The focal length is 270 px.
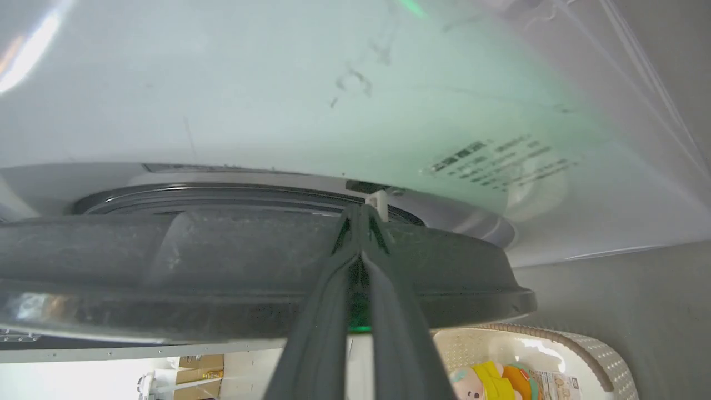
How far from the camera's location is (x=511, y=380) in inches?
17.48

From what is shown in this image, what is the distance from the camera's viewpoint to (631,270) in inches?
15.12

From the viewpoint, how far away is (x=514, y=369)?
1.532ft

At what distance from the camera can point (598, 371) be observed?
0.289 m

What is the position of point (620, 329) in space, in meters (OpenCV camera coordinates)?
(0.399, 0.197, 0.384)

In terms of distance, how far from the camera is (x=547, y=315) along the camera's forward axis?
46.2cm

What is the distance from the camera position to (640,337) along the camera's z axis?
0.363 m

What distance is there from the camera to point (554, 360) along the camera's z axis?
440mm

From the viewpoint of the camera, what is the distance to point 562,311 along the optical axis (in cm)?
44.5

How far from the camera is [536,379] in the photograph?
45.3 cm

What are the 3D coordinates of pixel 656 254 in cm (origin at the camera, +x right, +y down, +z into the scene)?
(43.1, 8.1, 36.3)

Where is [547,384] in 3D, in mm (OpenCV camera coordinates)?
(331, 318, 445)

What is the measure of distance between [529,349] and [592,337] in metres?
0.105

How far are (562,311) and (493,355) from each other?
152mm
